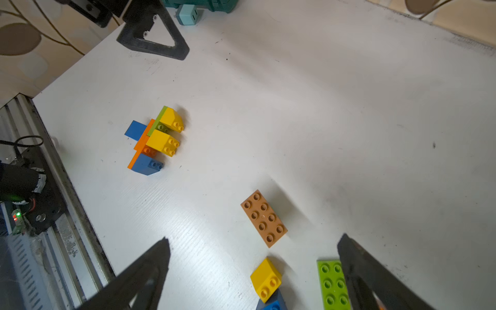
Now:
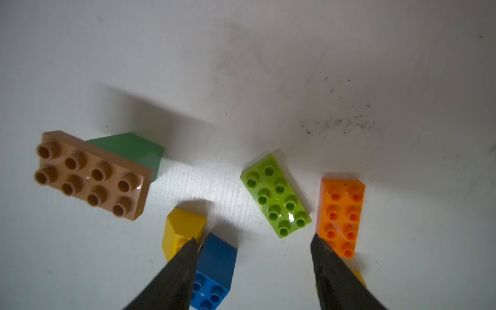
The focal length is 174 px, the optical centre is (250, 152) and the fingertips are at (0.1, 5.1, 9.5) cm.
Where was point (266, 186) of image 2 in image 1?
[331, 277]
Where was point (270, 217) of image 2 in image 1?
[327, 302]
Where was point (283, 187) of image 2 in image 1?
[342, 285]
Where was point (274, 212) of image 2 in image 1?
[331, 299]
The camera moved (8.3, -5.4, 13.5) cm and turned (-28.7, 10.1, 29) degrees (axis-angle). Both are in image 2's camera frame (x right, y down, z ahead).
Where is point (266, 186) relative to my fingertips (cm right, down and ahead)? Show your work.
Same point in image 1: (331, 277)
Lens distortion: small, but non-square pixels can throw off triangulation
Depth by eye ≈ 14.5 cm
Right of the camera ≈ 1.4 cm
Down from the camera ≈ 2.6 cm
Offset = (right, down, depth) − fingertips = (1.4, 2.6, 14.5) − (0.1, 5.1, 9.5) = (1.3, -2.5, 5.0) cm
Between the fingers? no
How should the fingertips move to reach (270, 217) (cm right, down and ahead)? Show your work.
Same point in image 1: (327, 302)
Lens distortion: small, but non-square pixels can throw off triangulation
Depth by eye ≈ 14.9 cm
Right of the camera ≈ 1.7 cm
Down from the camera ≈ 5.2 cm
Offset = (right, down, depth) − fingertips = (1.7, 5.2, 14.9) − (0.1, 5.1, 9.5) = (1.6, 0.1, 5.4) cm
Between the fingers? no
